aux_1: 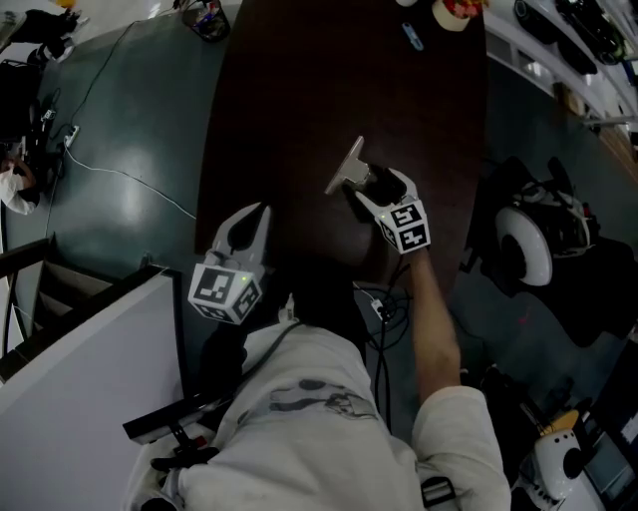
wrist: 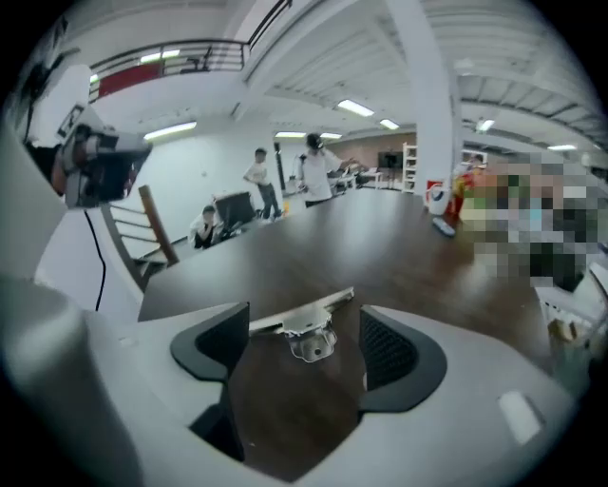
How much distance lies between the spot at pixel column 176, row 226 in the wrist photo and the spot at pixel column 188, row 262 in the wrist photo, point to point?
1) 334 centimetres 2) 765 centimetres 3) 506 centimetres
1
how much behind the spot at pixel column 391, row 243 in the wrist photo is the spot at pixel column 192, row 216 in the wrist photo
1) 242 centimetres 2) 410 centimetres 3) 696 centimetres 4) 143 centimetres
1
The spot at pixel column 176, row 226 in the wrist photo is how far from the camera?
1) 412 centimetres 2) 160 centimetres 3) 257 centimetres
3
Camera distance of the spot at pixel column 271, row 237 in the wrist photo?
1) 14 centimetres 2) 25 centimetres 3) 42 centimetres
3
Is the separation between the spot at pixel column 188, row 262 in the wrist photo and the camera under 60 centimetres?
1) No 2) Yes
2
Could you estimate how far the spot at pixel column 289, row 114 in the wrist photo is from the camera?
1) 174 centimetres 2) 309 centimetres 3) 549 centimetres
2
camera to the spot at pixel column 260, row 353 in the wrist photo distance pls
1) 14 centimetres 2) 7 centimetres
1
